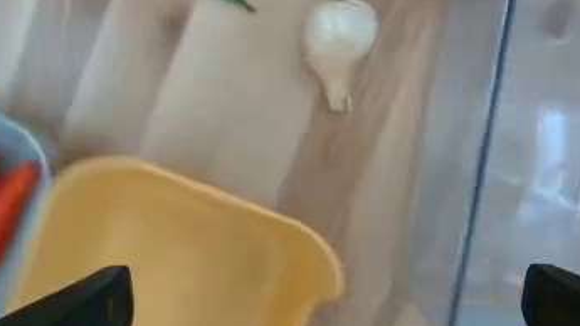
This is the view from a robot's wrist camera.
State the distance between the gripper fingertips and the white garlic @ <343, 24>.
The fingertips are 22.0 centimetres from the white garlic @ <343, 24>.
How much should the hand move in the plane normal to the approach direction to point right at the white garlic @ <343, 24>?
Aligning the claw with the white garlic @ <343, 24> in the end effector's frame takes 2.4 centimetres right and 4.4 centimetres up.
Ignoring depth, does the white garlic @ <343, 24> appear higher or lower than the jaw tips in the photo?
The white garlic @ <343, 24> is higher in the photo.
